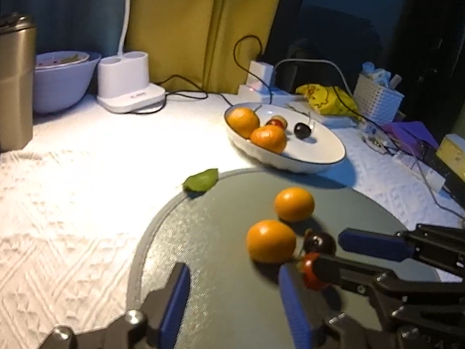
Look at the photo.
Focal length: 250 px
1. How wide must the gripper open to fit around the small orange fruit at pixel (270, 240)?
Approx. 3.6 centimetres
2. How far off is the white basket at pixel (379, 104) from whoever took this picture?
Approx. 48.4 centimetres
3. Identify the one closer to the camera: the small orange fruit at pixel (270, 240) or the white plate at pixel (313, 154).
The small orange fruit
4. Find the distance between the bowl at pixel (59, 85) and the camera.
Approx. 25.9 centimetres
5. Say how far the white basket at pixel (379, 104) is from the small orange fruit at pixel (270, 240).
Approx. 52.1 centimetres
